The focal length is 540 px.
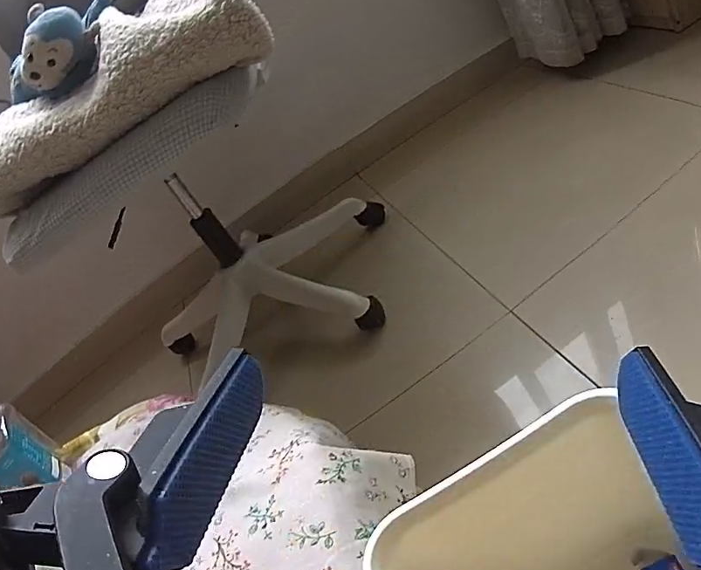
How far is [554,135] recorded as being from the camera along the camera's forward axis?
1.066 meters

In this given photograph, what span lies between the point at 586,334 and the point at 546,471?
391 millimetres

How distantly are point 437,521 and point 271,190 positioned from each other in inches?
45.67

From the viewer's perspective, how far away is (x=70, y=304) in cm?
136.2

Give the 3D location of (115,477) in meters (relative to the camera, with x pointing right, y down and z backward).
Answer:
(-0.040, 0.032, -0.079)

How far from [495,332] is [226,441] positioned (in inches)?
28.68

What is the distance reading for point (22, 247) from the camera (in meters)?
0.687

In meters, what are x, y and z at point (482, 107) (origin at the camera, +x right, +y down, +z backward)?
(0.340, -0.465, -1.331)

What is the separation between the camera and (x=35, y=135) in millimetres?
637

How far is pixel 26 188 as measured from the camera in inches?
27.11

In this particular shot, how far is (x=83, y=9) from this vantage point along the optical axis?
0.929 m

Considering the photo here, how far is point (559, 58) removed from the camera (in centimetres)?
116.7

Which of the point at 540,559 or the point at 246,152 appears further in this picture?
the point at 246,152

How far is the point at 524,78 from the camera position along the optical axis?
1326 millimetres

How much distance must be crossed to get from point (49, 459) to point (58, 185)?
0.372 metres

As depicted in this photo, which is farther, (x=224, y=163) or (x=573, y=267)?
(x=224, y=163)

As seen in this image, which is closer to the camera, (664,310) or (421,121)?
(664,310)

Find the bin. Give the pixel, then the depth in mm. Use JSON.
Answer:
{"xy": [444, 530], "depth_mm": 360}
